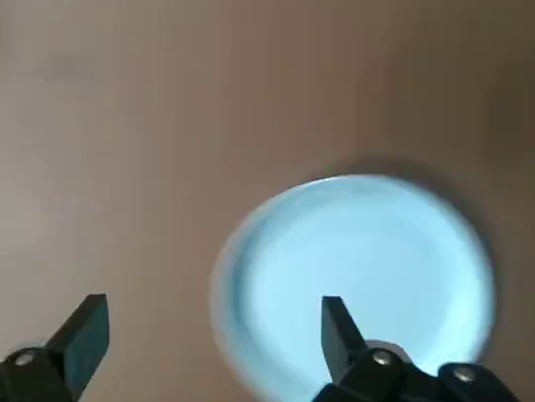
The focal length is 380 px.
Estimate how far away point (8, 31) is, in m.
0.289
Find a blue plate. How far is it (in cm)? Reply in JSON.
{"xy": [356, 274], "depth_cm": 28.5}
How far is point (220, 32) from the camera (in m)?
0.273
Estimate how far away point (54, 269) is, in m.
0.310
